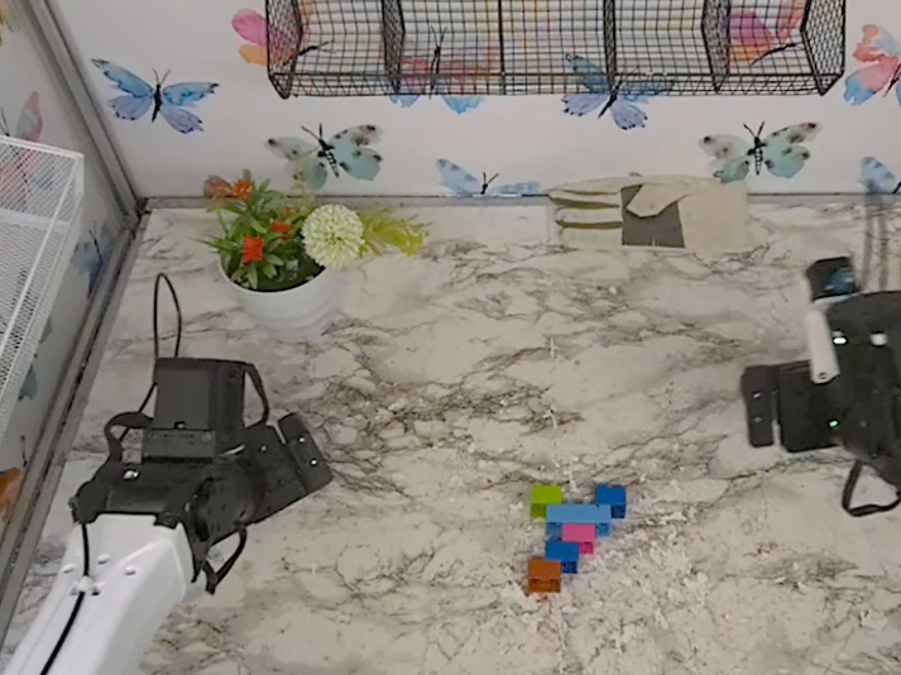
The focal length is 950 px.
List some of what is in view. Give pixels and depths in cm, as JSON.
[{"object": "potted flower plant", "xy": [281, 257], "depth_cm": 97.9}, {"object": "folded beige cloth", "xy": [670, 212], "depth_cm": 122.2}]
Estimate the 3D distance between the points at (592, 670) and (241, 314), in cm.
54.5
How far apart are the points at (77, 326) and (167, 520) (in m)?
0.703
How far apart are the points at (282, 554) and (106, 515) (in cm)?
38.8
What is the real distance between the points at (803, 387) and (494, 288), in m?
0.495
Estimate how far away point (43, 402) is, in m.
1.091
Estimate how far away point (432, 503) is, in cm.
96.9
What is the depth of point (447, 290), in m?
1.147
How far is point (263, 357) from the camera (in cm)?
109.2
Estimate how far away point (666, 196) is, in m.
1.236
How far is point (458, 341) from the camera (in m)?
1.107
